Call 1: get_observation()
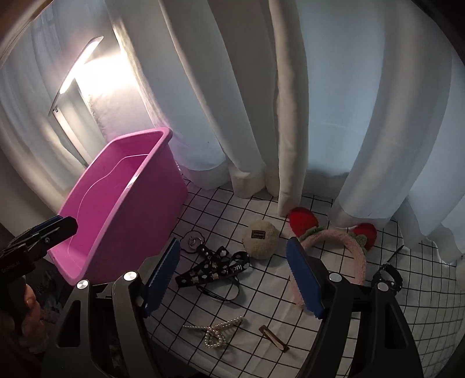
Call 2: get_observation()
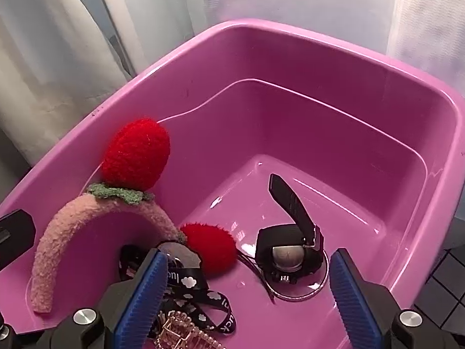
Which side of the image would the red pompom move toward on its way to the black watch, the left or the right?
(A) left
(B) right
(B)
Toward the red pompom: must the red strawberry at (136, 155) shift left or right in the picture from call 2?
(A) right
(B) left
(A)
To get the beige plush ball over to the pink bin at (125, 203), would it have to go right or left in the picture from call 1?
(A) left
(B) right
(A)
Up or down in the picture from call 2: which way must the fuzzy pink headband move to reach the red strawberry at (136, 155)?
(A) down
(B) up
(B)
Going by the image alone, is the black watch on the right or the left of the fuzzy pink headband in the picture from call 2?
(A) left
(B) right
(B)
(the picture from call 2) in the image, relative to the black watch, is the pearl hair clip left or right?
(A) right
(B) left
(B)
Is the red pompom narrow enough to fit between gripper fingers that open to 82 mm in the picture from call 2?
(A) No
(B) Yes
(B)
